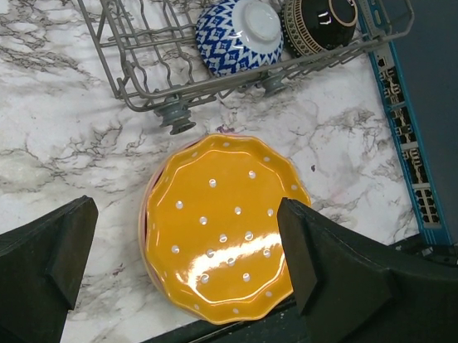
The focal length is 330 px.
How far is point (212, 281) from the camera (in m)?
0.34
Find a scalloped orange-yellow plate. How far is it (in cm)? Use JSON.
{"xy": [213, 250], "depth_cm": 34.3}
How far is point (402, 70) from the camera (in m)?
0.51
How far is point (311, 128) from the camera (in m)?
0.47
